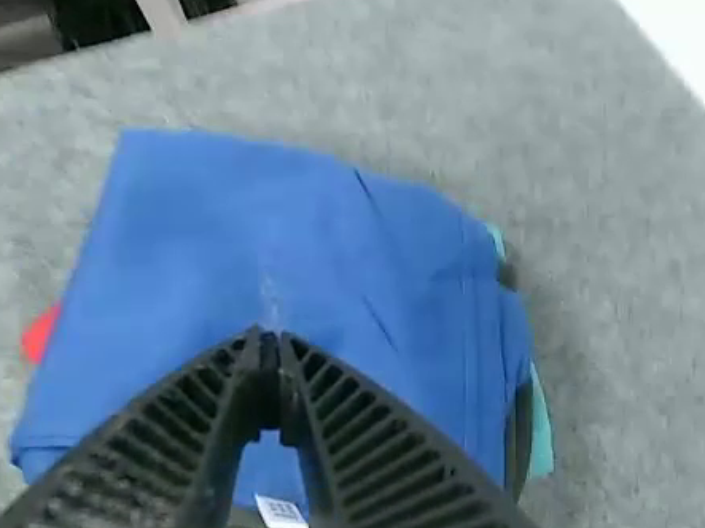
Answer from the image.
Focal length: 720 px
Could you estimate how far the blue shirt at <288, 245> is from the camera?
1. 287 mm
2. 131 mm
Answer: 1
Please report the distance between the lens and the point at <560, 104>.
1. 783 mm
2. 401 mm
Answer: 2
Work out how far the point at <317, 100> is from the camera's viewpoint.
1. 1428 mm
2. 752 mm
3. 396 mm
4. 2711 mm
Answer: 3
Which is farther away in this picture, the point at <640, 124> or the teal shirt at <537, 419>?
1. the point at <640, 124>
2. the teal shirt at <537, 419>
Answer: 1
